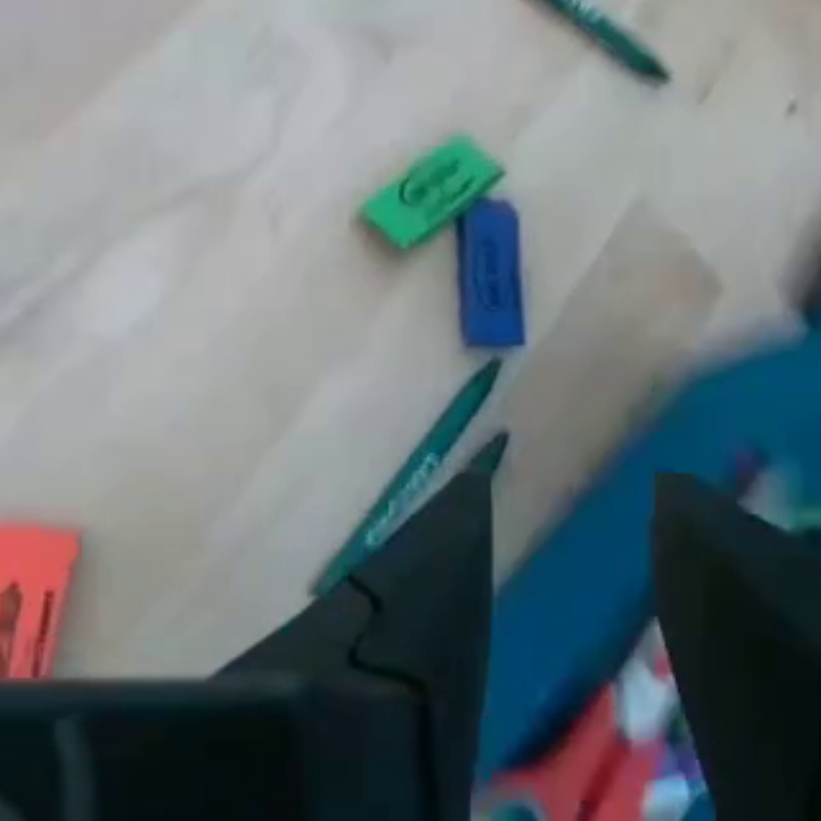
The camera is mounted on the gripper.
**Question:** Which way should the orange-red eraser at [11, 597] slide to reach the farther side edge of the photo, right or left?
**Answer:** Right.

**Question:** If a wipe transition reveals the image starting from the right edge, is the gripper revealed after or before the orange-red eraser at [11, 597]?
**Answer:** Before.

